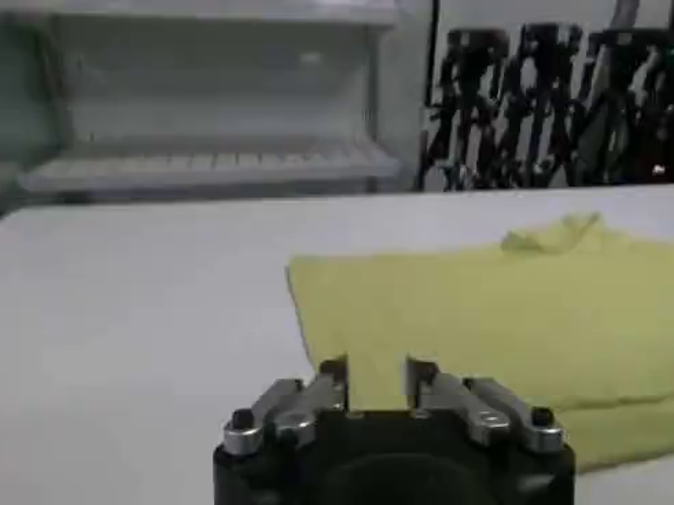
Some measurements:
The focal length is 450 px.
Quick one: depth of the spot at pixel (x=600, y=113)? 1.49 m
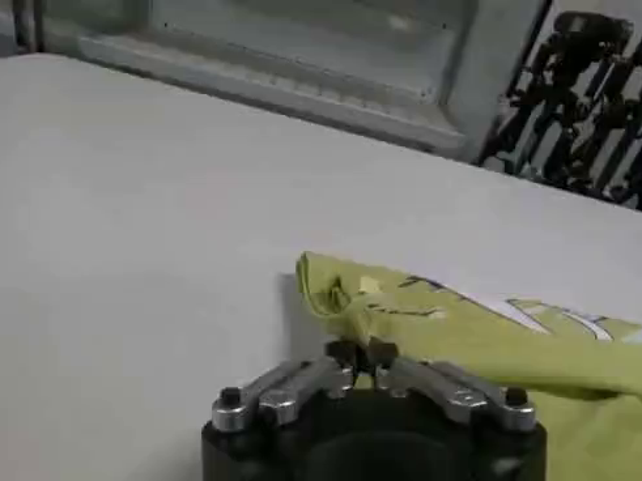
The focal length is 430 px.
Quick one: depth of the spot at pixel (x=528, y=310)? 0.29 m
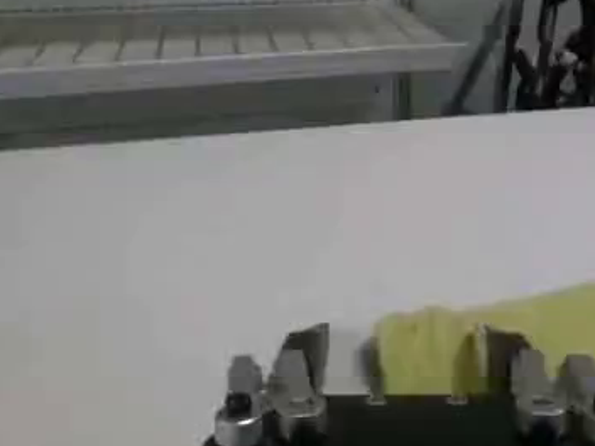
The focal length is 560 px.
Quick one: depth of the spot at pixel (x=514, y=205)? 0.32 m
